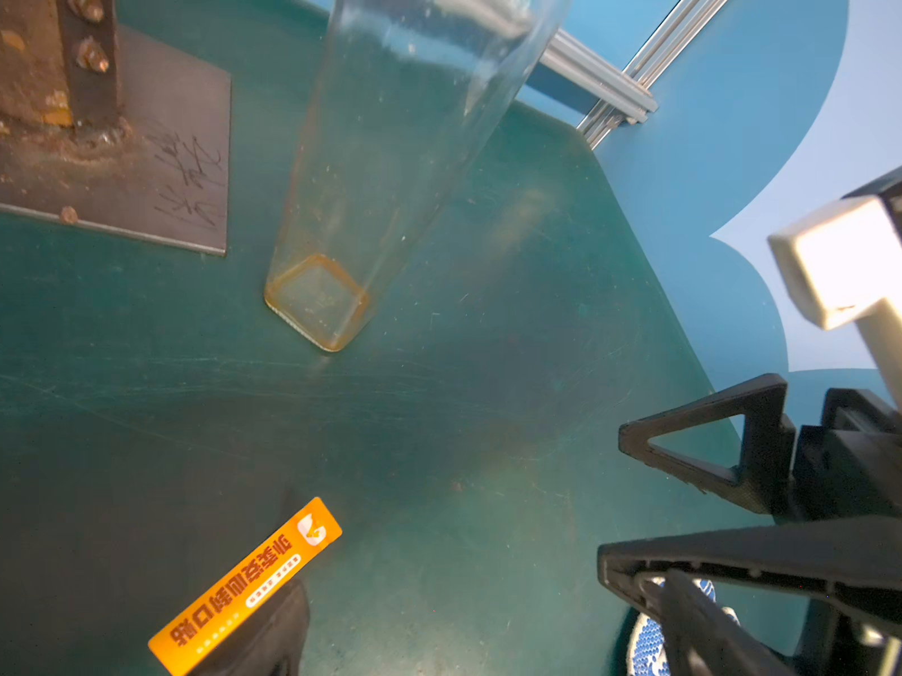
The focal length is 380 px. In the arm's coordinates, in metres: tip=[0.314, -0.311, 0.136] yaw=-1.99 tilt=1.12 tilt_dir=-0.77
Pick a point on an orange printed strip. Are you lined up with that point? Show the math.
Orange printed strip: pixel (198, 630)
Going straight down, the gripper lands at: (335, 595)
Error right in the image ≈ -0.052 m
Error up in the image ≈ -0.012 m
Image right, in the arm's axes = (cos(yaw), sin(yaw)) = (cos(-1.99), sin(-1.99)) = (-0.407, -0.913)
Image up, in the arm's axes = (-sin(yaw), cos(yaw)) = (0.913, -0.407)
Move = error right × image right + error up × image up = -0.052 × (-0.407, -0.913) + (-0.012) × (0.913, -0.407) = (0.010, 0.052) m
New position = tip + move = (0.314, -0.311) + (0.010, 0.052) = (0.324, -0.259) m
Distance to move = √(0.010² + 0.052²) = 0.053 m
Lined up (within 0.02 m)? 0.053 ≥ 0.02, so no
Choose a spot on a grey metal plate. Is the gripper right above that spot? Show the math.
Grey metal plate: pixel (149, 193)
Going straight down, the gripper lands at: (335, 595)
Error right in the image ≈ -0.131 m
Error up in the image ≈ 0.169 m
Image right, in the arm's axes = (cos(yaw), sin(yaw)) = (cos(-1.99), sin(-1.99)) = (-0.407, -0.913)
Image up, in the arm's axes = (-sin(yaw), cos(yaw)) = (0.913, -0.407)
Move = error right × image right + error up × image up = -0.131 × (-0.407, -0.913) + 0.169 × (0.913, -0.407) = (0.208, 0.051) m
New position = tip + move = (0.314, -0.311) + (0.208, 0.051) = (0.522, -0.260) m
Distance to move = √(0.208² + 0.051²) = 0.214 m
Lined up (within 0.02 m)? 0.214 ≥ 0.02, so no
